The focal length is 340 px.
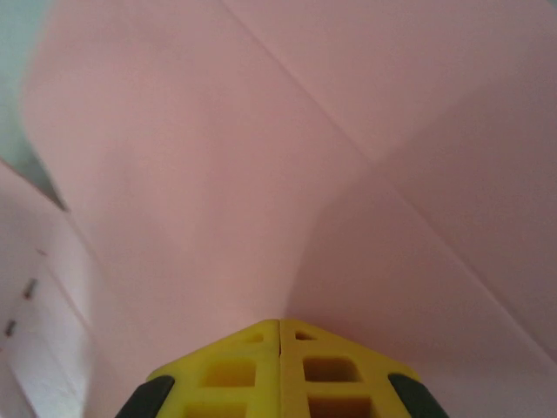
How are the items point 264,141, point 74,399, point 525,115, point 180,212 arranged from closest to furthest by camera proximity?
1. point 525,115
2. point 264,141
3. point 180,212
4. point 74,399

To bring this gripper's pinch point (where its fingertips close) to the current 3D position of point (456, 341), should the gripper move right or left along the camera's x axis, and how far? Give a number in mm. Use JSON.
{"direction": "right", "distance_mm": 40}

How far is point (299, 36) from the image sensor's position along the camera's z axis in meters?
0.08

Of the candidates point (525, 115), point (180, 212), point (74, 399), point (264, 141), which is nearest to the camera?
point (525, 115)

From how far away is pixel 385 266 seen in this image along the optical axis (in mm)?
82

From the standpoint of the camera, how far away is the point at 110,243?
13.6cm

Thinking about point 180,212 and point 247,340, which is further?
point 180,212

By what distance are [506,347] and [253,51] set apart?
0.298 feet

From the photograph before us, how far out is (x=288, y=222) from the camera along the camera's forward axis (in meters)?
0.09

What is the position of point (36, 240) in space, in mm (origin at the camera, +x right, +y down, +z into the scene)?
(-116, 15, 166)

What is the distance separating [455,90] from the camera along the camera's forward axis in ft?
0.22

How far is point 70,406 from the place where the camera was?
0.18 m

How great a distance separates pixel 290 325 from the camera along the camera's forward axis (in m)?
0.09

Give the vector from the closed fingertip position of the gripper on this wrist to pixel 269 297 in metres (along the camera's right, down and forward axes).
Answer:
(-0.003, -0.009, 0.008)

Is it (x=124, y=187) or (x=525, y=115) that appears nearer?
(x=525, y=115)

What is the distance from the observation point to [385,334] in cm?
8.5

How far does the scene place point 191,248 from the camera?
11.4cm

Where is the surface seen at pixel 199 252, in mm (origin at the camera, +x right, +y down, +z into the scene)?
(-24, 14, 112)

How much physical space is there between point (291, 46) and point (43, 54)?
111 mm

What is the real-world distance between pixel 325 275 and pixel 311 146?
34 millimetres

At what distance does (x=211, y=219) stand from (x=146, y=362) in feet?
0.25

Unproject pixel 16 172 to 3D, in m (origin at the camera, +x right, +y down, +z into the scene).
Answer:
(-0.123, -0.018, 0.162)

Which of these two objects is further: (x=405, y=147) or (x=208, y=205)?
(x=208, y=205)

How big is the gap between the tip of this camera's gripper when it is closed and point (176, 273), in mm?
47

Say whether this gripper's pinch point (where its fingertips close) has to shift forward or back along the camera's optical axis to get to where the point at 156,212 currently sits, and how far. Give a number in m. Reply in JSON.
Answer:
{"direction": "forward", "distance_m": 0.026}

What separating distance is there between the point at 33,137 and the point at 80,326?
89 mm
